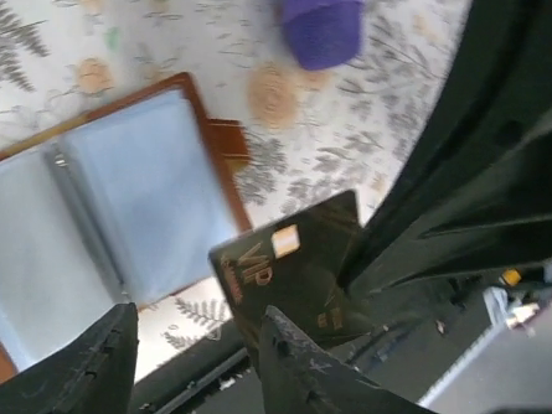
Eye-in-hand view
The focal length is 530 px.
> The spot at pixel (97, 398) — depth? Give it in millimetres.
around 85mm
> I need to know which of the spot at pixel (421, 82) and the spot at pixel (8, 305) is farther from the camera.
the spot at pixel (421, 82)
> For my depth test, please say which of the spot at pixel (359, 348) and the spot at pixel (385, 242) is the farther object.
the spot at pixel (359, 348)
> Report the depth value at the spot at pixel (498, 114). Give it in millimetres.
around 177mm
